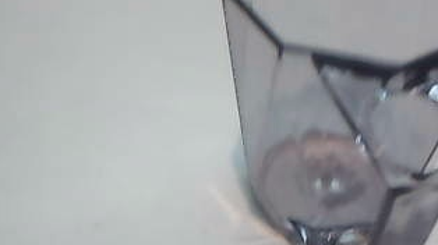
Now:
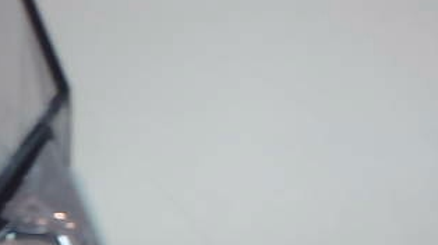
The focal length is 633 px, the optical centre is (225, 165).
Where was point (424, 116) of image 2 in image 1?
out of view
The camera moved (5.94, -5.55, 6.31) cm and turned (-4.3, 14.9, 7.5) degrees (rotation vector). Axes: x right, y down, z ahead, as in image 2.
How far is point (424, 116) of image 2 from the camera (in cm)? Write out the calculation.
Match in image 1: out of view, so can't triangulate
Depth ≈ 26.5 cm
